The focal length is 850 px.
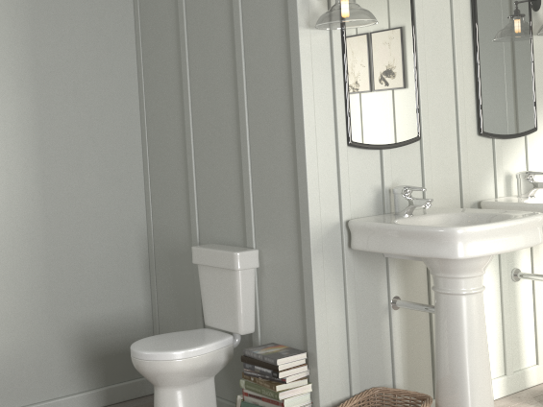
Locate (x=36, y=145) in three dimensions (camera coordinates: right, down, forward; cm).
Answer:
(-107, -26, 376)

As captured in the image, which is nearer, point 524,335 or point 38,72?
point 38,72

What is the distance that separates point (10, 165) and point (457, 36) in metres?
2.05

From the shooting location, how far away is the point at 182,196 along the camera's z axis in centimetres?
390

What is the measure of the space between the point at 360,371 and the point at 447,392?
0.34 m

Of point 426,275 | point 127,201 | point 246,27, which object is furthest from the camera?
point 127,201

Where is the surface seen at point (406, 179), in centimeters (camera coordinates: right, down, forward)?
(55, -10, 359)

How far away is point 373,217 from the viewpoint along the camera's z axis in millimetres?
3422

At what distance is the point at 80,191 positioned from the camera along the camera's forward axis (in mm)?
3911

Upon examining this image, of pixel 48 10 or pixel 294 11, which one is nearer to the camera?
pixel 294 11

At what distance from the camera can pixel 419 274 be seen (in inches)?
144

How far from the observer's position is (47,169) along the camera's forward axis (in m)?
3.80

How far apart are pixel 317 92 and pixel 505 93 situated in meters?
1.14

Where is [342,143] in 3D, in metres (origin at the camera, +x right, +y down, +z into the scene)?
(0.27, -0.23, 3.34)

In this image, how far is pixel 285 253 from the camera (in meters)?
3.38

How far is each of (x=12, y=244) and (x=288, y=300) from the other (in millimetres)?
1268

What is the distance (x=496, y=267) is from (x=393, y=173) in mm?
793

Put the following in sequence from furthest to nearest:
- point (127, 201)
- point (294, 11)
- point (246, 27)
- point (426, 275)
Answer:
point (127, 201) → point (426, 275) → point (246, 27) → point (294, 11)

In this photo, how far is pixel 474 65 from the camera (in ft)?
12.7

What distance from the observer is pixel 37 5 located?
3.73 metres

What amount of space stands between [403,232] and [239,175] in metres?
0.78

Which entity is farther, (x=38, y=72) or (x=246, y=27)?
(x=38, y=72)

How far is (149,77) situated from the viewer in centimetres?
402
